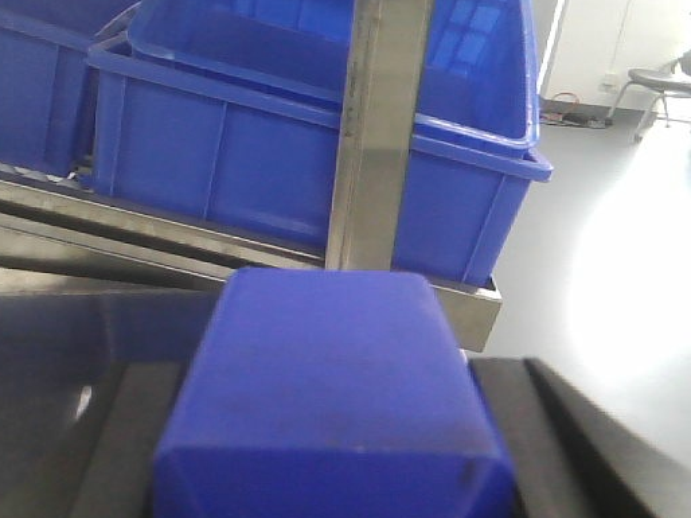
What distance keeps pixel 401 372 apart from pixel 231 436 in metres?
0.03

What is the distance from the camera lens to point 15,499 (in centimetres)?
7.9

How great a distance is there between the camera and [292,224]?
0.68 m

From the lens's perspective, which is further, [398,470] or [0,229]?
[0,229]

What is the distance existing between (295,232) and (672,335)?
6.229 feet

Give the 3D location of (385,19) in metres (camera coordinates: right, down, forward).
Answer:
(0.031, -0.190, 0.520)

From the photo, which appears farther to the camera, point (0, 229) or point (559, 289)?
point (559, 289)

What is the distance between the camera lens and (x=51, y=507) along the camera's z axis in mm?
77

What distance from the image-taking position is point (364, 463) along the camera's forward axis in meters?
0.07

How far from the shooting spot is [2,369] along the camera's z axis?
504mm

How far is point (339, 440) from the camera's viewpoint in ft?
0.25

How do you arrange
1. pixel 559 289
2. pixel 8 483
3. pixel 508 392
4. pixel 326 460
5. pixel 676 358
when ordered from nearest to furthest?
pixel 326 460 < pixel 508 392 < pixel 8 483 < pixel 676 358 < pixel 559 289

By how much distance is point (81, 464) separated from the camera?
84mm

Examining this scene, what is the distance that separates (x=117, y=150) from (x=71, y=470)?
0.61m

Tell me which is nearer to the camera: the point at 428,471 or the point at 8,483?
the point at 428,471

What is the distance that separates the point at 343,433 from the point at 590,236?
302.5cm

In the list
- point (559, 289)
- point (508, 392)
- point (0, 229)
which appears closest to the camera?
point (508, 392)

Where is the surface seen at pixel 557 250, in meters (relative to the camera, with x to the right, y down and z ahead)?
(0.855, -0.035, 2.737)

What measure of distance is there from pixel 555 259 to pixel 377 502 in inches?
106.51

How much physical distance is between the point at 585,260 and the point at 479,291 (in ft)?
7.05

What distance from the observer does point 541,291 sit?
2.39 meters

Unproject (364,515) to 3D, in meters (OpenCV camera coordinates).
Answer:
(0.002, 0.028, 0.074)

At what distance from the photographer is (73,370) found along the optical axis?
1.686 ft
